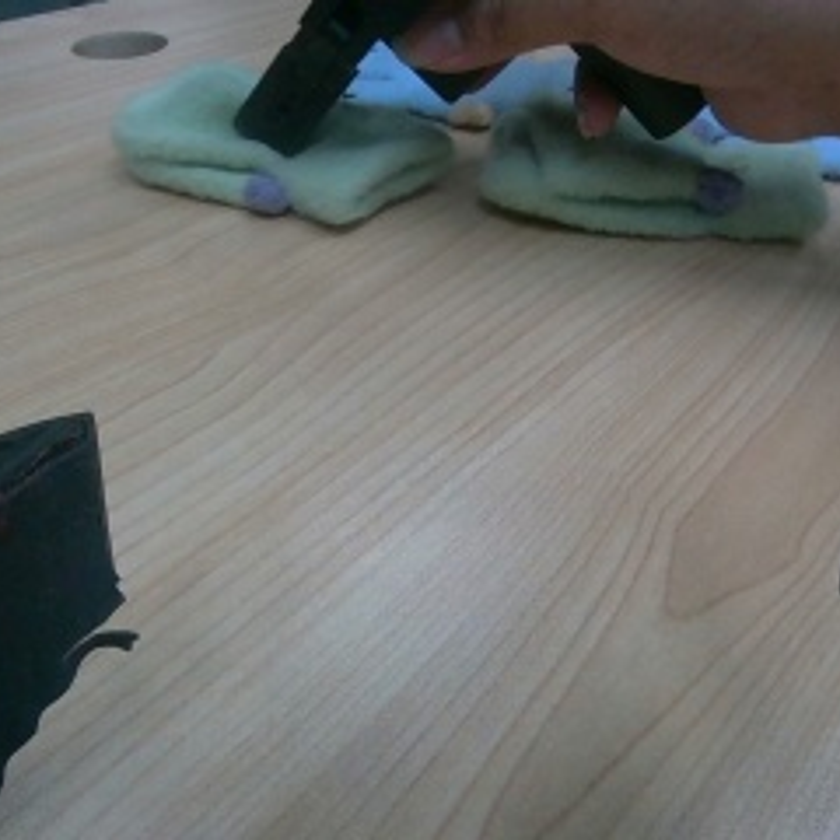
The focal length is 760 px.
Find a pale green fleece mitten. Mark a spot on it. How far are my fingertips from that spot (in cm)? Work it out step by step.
Where the fingertips would meet: pixel (470, 471), depth ≈ 11.4 cm
Pale green fleece mitten: pixel (376, 155), depth ≈ 26.1 cm
Forward = object depth - fingertip depth = 26.1 - 11.4 = 14.7 cm
Right of the fingertips ≈ -2.0 cm
Down from the fingertips ≈ -9.9 cm
Distance = √(forward² + right² + down²) = √(14.7² + (-2.0)² + (-9.9)²) = 17.8 cm
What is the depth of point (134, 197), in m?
0.273
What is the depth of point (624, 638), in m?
0.143
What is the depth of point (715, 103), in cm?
22.2
